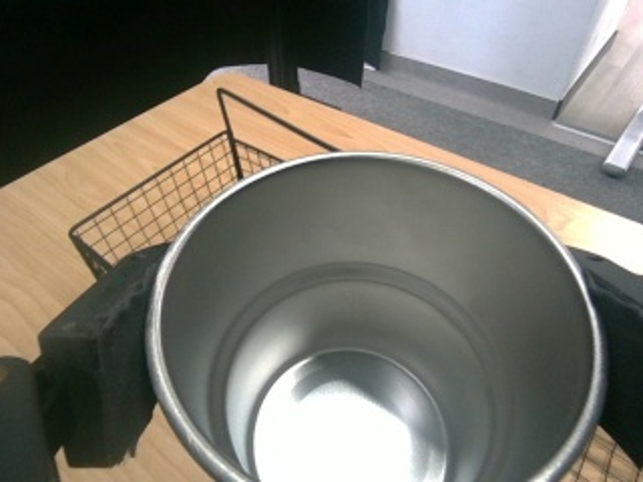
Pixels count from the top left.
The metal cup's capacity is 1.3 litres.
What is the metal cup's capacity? 1.3 litres.
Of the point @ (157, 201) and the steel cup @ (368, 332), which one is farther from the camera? The point @ (157, 201).
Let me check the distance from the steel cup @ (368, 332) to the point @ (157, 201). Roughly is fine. Roughly 13 inches.
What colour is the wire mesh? Black.
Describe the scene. A shiny metal cup is held between dark gripper fingers, seen from above with its inside visible. Behind it, a black wire basket sits on a light wooden table. Beyond the table are a grey floor and a pale wall.
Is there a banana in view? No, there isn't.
